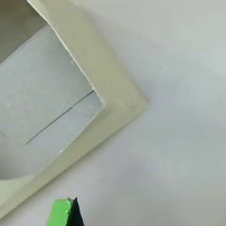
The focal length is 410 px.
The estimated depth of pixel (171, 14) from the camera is 24.0 cm.
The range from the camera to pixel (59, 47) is 26.2 cm.
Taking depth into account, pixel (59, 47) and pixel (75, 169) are 7.9 cm apart.
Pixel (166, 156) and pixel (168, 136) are 1.2 cm apart.
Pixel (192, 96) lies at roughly 23.5 cm from the camera.
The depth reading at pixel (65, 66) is 26.0 cm.
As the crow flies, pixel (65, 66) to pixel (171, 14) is 7.5 cm.
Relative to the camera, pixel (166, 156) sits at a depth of 24.0 cm.
